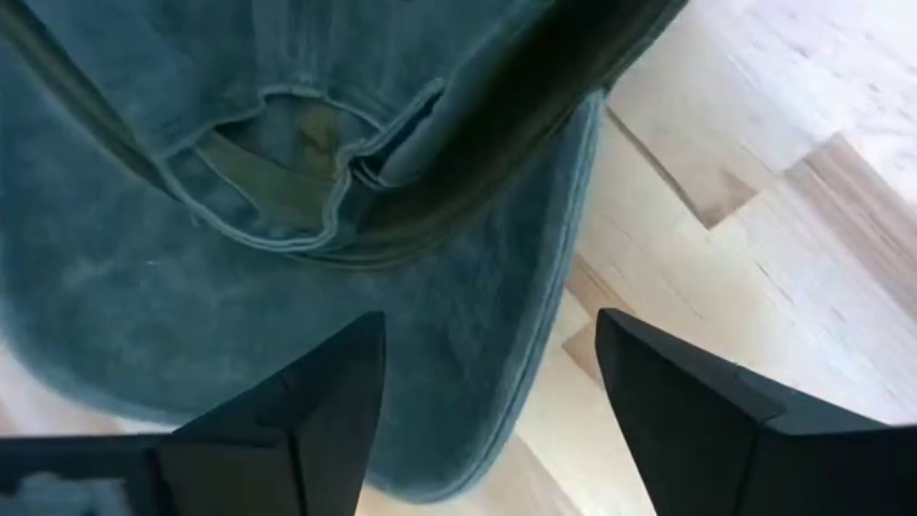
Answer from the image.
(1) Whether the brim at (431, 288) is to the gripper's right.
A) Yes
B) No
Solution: B
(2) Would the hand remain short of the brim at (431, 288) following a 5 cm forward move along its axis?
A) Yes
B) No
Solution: B
